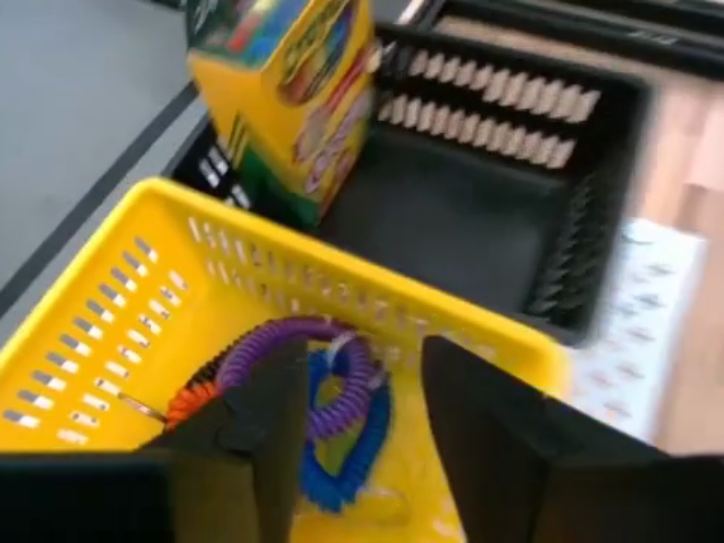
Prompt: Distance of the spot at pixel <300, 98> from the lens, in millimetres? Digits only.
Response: 164

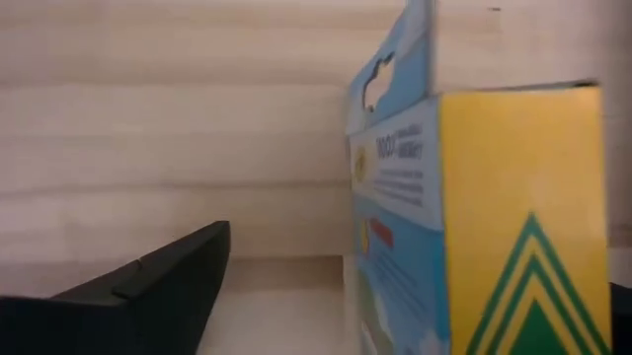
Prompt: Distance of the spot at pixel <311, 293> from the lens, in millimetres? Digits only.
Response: 120

